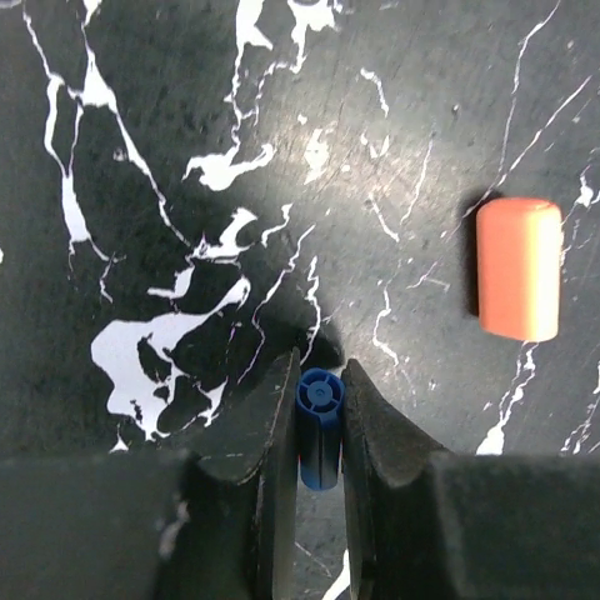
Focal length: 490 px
need distance the blue cap at (320,390) to the orange cap at (520,240)
Use centimeters.
6.8 cm
please estimate depth for the blue cap at (320,390)
Use centimeters.
12.5 cm
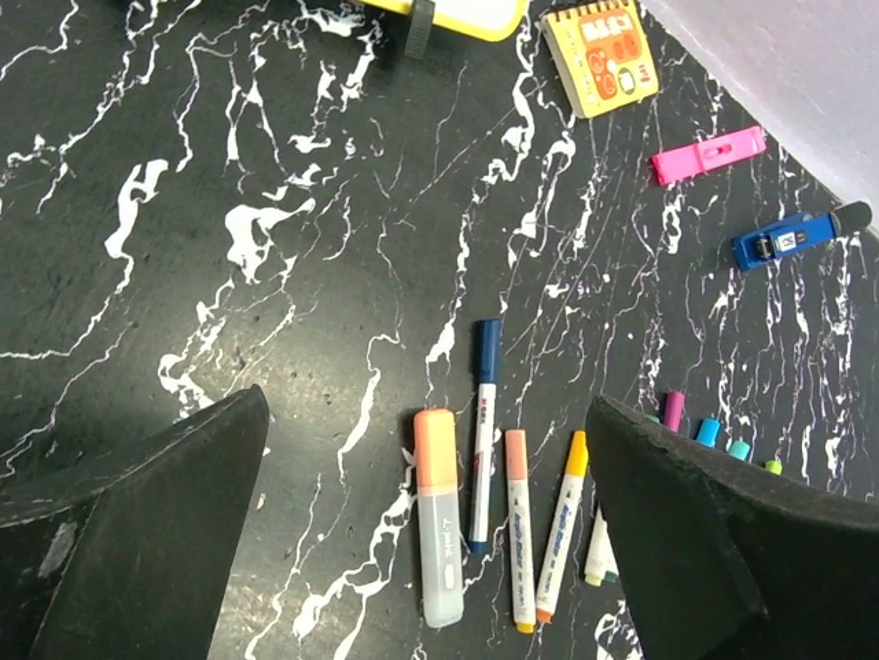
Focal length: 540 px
need distance the pink highlighter at (703,157) to the dark blue cap at (489,329)
Use centimeters.
28.7 cm
please estimate depth for the yellow cap at (572,466)
Use centimeters.
35.8 cm
